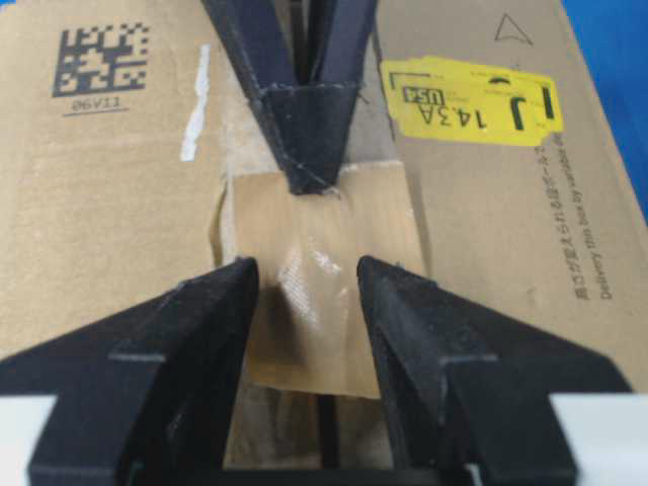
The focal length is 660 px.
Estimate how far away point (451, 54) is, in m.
0.220
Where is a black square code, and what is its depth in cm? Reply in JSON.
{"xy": [99, 59], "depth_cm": 22.3}
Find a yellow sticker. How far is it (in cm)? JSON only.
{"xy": [471, 101], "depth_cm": 21.0}
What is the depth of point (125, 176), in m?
0.198
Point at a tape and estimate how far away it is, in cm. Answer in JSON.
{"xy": [307, 268], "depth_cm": 16.5}
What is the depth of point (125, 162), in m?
0.201
